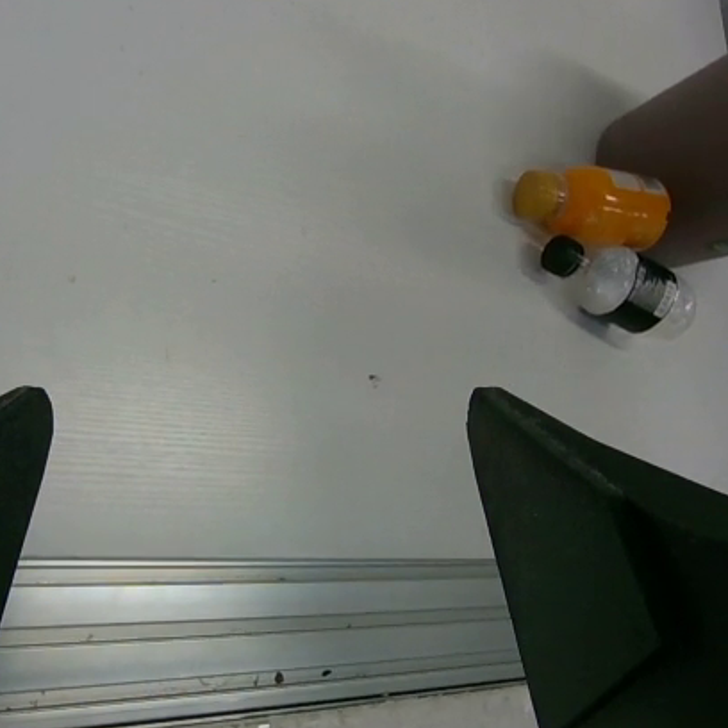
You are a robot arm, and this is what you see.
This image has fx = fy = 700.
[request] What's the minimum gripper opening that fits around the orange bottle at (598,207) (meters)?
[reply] 0.058 m
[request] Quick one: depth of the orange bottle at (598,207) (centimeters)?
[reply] 54.1 cm
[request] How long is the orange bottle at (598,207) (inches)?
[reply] 4.9 in
